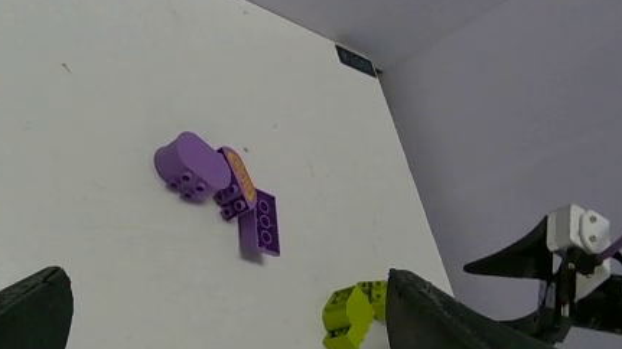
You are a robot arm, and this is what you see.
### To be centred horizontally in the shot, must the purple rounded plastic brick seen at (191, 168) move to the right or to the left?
Right

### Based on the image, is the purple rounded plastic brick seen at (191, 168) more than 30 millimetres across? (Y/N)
Y

